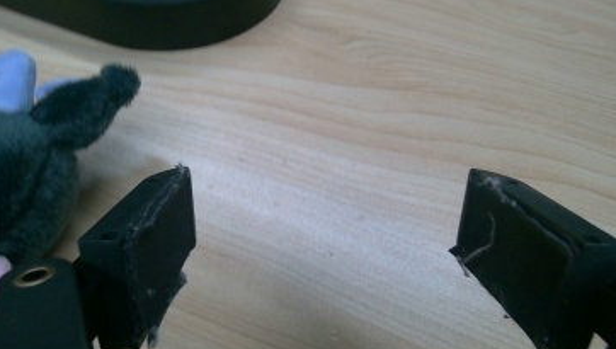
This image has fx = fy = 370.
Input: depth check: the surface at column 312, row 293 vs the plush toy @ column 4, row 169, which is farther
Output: That would be the surface at column 312, row 293.
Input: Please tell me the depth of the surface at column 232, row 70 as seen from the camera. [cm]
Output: Around 19.8 centimeters.
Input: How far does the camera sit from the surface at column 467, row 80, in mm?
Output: About 215 millimeters.
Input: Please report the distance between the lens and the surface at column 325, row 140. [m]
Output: Estimated at 0.182 meters.
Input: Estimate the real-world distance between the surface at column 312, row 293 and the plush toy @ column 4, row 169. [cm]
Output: Roughly 11.1 centimeters in a straight line.
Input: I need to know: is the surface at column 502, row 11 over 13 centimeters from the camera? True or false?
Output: True.
